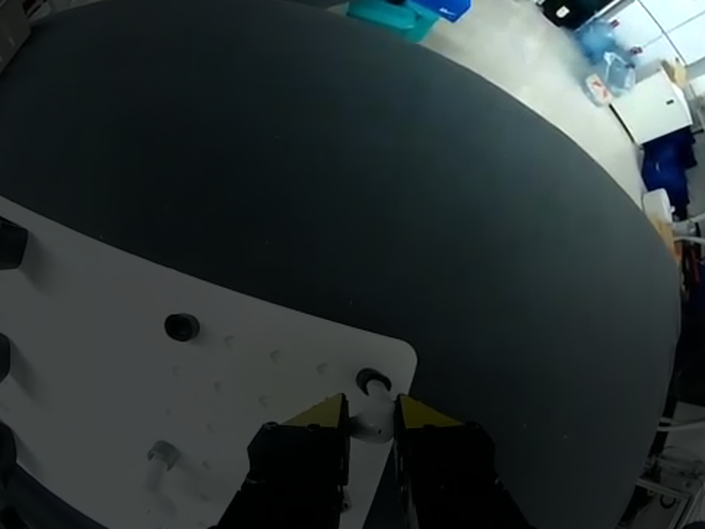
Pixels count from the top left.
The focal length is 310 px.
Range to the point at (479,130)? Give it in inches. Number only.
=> 6.5
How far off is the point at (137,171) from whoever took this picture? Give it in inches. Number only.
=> 4.8
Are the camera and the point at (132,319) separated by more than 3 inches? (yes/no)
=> yes
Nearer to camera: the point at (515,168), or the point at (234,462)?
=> point at (234,462)
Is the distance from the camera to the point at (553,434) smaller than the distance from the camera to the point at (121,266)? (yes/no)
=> no
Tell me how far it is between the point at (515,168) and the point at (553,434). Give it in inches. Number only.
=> 7.1
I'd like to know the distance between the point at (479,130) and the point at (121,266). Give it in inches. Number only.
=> 8.0
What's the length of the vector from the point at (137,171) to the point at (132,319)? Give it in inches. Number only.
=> 2.8
